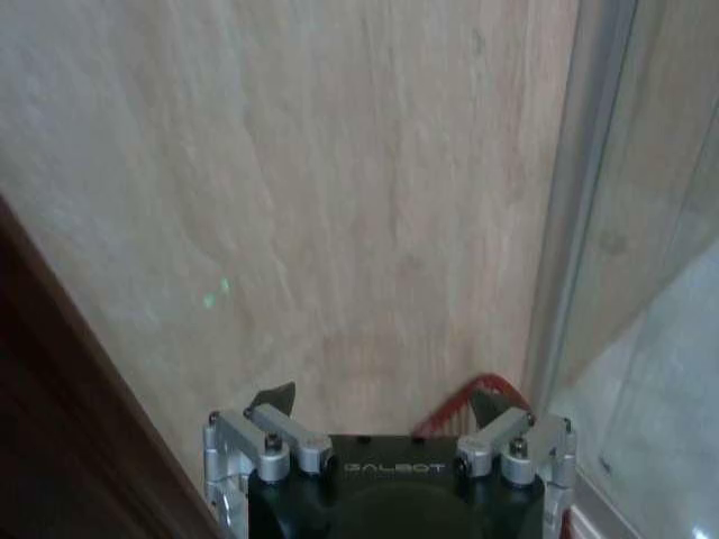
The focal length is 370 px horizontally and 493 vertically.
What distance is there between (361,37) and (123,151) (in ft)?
0.55

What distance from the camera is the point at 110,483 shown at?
0.27 metres

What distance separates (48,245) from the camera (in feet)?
0.72

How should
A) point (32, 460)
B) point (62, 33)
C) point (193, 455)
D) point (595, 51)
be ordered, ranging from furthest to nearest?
point (595, 51)
point (193, 455)
point (32, 460)
point (62, 33)

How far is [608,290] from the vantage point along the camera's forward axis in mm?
453

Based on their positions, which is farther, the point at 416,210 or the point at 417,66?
the point at 416,210

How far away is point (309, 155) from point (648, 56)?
1.099 ft

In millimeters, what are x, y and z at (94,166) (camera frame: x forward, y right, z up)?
(215, -157, 47)

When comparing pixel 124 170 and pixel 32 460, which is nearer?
pixel 124 170

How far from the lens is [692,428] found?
0.42m

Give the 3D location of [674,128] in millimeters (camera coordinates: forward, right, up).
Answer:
(353, 305, 105)

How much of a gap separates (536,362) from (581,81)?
30.2cm

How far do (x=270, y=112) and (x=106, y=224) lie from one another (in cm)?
11.6

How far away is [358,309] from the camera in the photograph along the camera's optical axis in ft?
1.18

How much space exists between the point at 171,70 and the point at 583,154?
40.8 cm

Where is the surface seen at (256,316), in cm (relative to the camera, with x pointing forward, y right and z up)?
(30.7, -8.8, -2.7)

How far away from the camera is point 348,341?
0.37 meters

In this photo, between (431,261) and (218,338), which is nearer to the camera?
(218,338)

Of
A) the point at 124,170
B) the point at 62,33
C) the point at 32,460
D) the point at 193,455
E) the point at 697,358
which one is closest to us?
the point at 62,33

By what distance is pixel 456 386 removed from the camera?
49.2 centimetres

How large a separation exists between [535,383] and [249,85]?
1.707 ft

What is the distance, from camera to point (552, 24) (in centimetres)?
35.2

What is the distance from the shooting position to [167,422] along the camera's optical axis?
0.991ft
